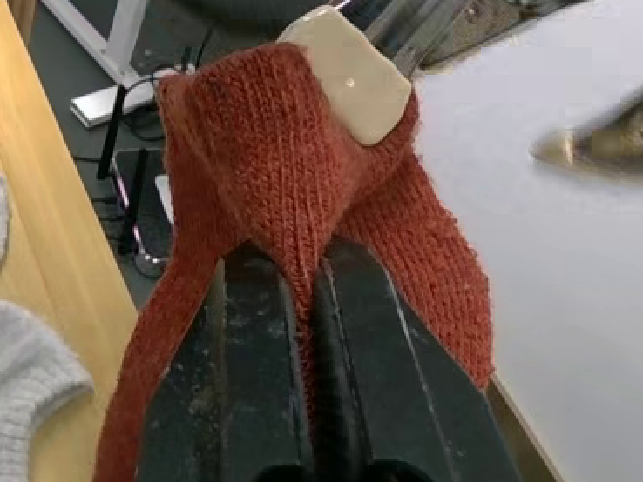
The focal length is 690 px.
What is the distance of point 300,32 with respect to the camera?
0.107 m

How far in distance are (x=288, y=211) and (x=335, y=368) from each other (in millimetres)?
24

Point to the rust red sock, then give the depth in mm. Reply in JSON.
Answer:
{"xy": [283, 143], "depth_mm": 89}

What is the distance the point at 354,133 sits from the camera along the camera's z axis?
0.109 m

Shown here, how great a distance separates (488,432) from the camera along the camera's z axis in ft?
0.216

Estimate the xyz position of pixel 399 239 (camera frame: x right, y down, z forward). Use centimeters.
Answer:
(1.3, -0.1, 11.4)

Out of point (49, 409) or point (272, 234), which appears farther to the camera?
point (49, 409)

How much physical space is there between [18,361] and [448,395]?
0.694 feet

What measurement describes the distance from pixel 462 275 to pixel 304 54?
0.045 meters

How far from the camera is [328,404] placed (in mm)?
71

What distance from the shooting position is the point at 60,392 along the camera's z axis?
0.785ft

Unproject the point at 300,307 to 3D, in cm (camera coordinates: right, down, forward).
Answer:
(-0.3, 0.8, 8.0)

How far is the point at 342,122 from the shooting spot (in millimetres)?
106

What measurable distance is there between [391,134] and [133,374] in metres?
0.061

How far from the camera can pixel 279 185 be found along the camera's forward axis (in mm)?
88

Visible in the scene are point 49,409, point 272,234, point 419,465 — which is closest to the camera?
point 419,465

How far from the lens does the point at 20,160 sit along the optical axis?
29.9 cm

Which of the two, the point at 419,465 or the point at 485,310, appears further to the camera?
the point at 485,310
